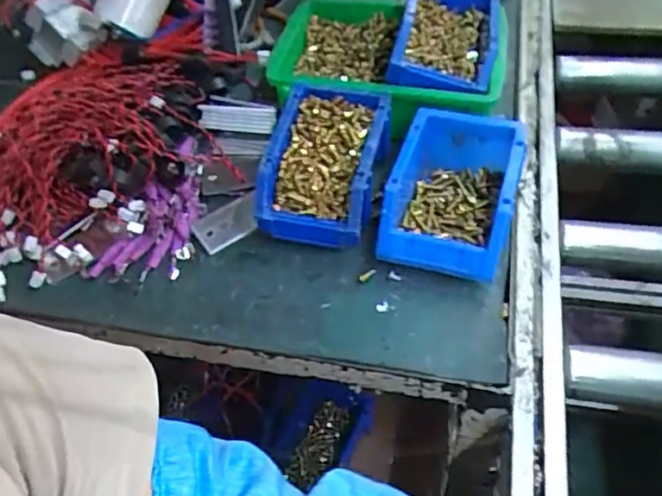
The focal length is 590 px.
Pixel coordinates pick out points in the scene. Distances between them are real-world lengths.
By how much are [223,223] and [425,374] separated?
0.249m

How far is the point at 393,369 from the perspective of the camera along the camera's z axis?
486 millimetres

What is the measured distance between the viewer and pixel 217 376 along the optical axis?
33.44 inches

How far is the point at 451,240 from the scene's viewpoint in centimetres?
53.2

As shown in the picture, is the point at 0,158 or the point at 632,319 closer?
the point at 0,158

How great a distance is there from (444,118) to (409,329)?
21.2 centimetres

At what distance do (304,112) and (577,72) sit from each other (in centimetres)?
45.5

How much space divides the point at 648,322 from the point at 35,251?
82.4cm

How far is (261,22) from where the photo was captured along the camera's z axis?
824mm

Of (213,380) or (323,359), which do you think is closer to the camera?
(323,359)

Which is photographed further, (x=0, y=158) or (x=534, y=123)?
(x=534, y=123)

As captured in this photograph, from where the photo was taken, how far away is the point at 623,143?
0.697 meters

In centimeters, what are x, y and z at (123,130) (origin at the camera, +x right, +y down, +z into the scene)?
(-20.3, -11.5, 58.2)

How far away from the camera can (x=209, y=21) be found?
72.8cm

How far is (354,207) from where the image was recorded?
539 millimetres

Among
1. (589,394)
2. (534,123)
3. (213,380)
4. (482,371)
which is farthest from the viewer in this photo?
(213,380)

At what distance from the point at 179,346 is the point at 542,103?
53.7 centimetres

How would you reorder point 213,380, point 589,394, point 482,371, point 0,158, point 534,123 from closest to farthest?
1. point 482,371
2. point 589,394
3. point 0,158
4. point 534,123
5. point 213,380

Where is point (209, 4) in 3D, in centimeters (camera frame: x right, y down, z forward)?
(-14.2, -28.5, 69.3)

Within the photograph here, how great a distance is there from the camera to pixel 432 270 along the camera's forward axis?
526mm

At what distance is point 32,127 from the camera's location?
1.909 feet

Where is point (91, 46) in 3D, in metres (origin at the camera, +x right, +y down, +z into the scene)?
(-0.301, -0.254, 0.747)

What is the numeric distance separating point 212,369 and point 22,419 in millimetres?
626
